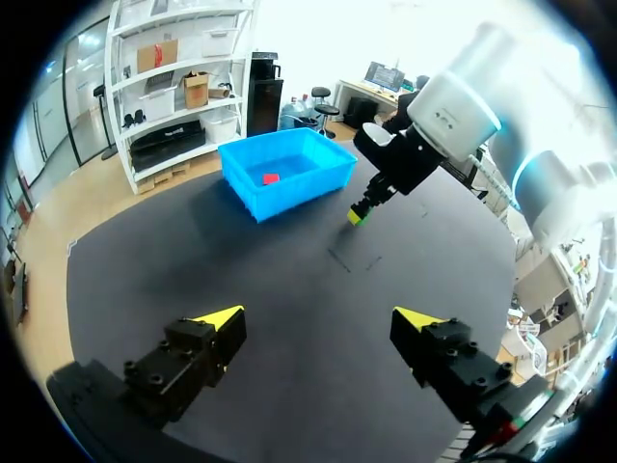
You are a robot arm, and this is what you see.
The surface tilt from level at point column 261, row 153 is 85°.
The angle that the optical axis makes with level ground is 49°.
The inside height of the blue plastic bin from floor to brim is 68 millimeters.
